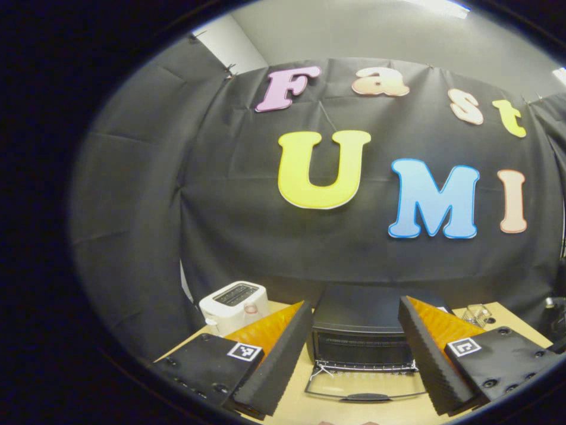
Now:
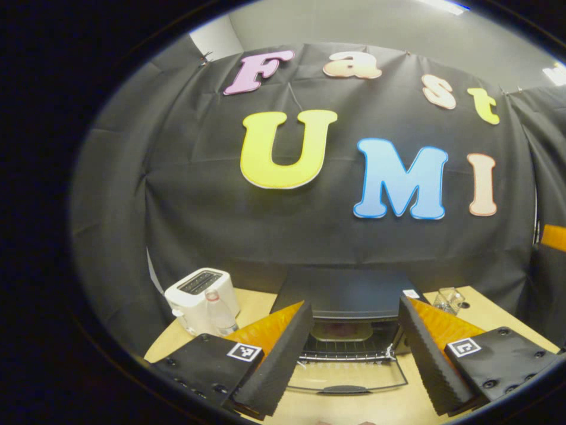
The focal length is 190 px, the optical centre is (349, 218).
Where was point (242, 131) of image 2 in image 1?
[278, 150]
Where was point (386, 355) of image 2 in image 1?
[411, 366]
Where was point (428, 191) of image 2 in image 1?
[461, 211]
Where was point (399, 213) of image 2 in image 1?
[432, 233]
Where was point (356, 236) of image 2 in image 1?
[391, 255]
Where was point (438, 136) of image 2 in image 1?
[468, 153]
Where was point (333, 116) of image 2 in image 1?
[367, 137]
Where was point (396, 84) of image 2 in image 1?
[424, 101]
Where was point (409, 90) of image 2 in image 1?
[437, 107]
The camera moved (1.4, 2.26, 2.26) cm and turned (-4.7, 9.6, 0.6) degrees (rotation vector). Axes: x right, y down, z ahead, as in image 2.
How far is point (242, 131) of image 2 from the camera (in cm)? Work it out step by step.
Same point in image 1: (278, 150)
Lens distortion: too large to triangulate
Depth by eye ≈ 56.8 cm
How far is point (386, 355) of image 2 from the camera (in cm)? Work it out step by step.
Same point in image 1: (411, 366)
Lens distortion: too large to triangulate
Depth by eye ≈ 32.7 cm
